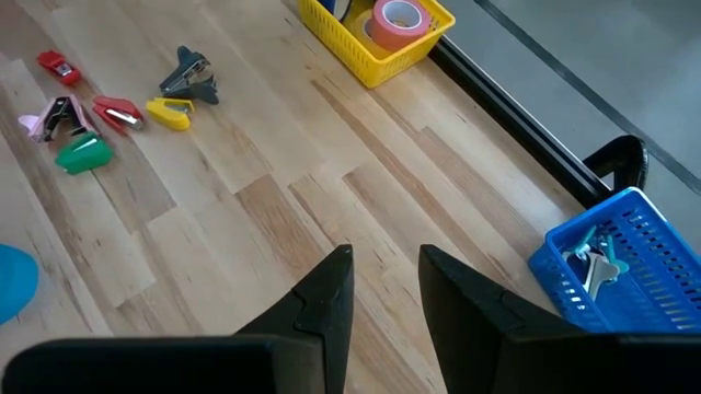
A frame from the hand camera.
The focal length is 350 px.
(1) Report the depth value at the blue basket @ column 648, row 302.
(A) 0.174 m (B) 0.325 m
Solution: (B) 0.325 m
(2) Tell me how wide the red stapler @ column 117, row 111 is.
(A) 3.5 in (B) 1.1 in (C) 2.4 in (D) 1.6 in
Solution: (B) 1.1 in
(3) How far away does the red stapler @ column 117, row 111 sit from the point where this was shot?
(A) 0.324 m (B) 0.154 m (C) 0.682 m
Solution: (A) 0.324 m
